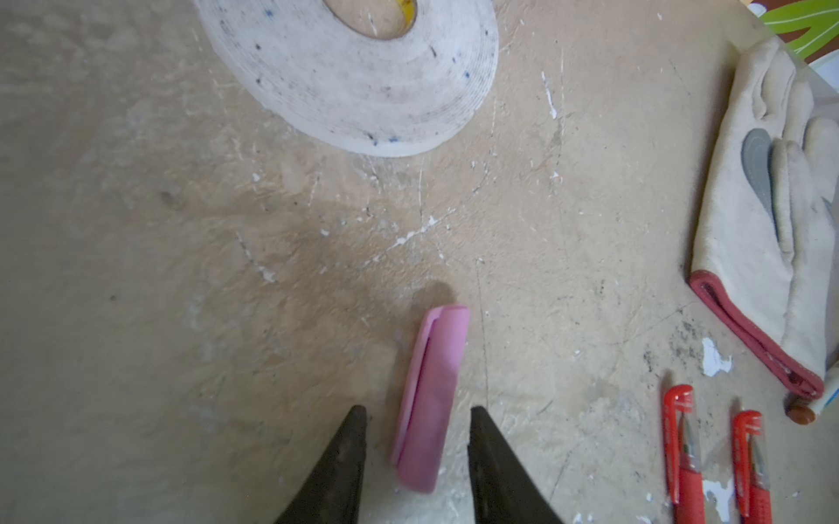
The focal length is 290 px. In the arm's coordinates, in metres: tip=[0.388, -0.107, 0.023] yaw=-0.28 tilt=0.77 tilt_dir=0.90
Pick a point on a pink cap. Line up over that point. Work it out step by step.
Pink cap: pixel (431, 398)
Spot straight below the gripper: (415, 428)
Error right in the picture ≈ 0.005 m
Error up in the picture ≈ 0.008 m
Picture right, in the arm's axes = (cos(yaw), sin(yaw)) = (cos(-0.28), sin(-0.28)) = (0.961, -0.276)
Picture up, in the arm's axes = (-sin(yaw), cos(yaw)) = (0.276, 0.961)
Move = error right × picture right + error up × picture up = 0.005 × (0.961, -0.276) + 0.008 × (0.276, 0.961) = (0.007, 0.006) m
Target = tip + move = (0.388, -0.107) + (0.007, 0.006) = (0.395, -0.101) m
Distance to move = √(0.007² + 0.006²) = 0.009 m
Lined up before the move (within 0.02 m)? 0.009 < 0.02, so yes
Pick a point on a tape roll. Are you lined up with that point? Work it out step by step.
Tape roll: pixel (363, 82)
Spot straight below the gripper: (415, 428)
Error right in the picture ≈ -0.023 m
Error up in the picture ≈ 0.111 m
Picture right, in the arm's axes = (cos(yaw), sin(yaw)) = (cos(-0.28), sin(-0.28)) = (0.961, -0.276)
Picture up, in the arm's axes = (-sin(yaw), cos(yaw)) = (0.276, 0.961)
Move = error right × picture right + error up × picture up = -0.023 × (0.961, -0.276) + 0.111 × (0.276, 0.961) = (0.009, 0.113) m
Target = tip + move = (0.388, -0.107) + (0.009, 0.113) = (0.397, 0.006) m
Distance to move = √(0.009² + 0.113²) = 0.113 m
Lined up (within 0.02 m)? 0.113 ≥ 0.02, so no
